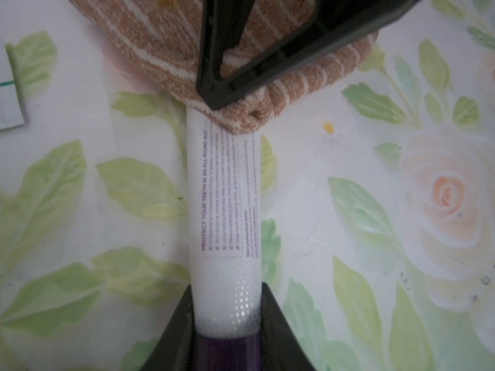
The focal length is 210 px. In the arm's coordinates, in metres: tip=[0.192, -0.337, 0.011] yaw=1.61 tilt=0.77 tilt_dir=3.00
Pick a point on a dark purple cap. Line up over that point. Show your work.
Dark purple cap: at (224, 350)
Spot straight below the gripper: (231, 298)
Gap right in the picture ≈ -0.006 m
Gap up in the picture ≈ -0.010 m
Picture right, in the arm's axes = (cos(yaw), sin(yaw)) = (cos(1.61), sin(1.61)) = (-0.039, 0.999)
Picture up, in the arm's axes = (-sin(yaw), cos(yaw)) = (-0.999, -0.039)
Move = gap right × picture right + gap up × picture up = -0.006 × (-0.039, 0.999) + (-0.010) × (-0.999, -0.039) = (0.010, -0.006) m
Target = tip + move = (0.192, -0.337) + (0.010, -0.006) = (0.202, -0.343) m
Length of the move = √(0.010² + (-0.006)²) = 0.012 m
Already lined up (within 0.02 m)? 0.012 < 0.02, so yes
